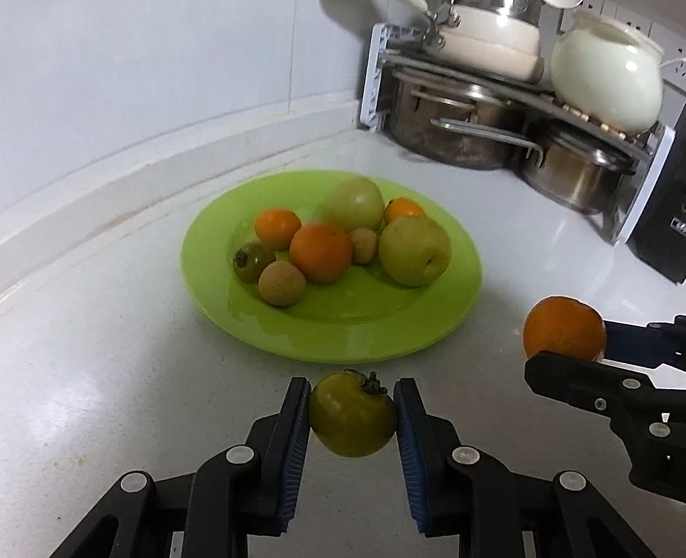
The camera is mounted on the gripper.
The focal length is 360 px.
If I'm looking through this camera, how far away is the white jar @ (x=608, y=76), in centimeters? 25.8 centimeters
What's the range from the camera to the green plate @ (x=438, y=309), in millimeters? 219 millimeters
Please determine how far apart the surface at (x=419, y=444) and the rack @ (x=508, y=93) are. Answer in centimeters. 40.9 centimeters
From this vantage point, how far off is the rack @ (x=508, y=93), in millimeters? 345 millimeters
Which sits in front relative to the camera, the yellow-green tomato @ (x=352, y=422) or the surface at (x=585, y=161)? The yellow-green tomato @ (x=352, y=422)
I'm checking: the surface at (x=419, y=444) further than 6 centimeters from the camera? Yes
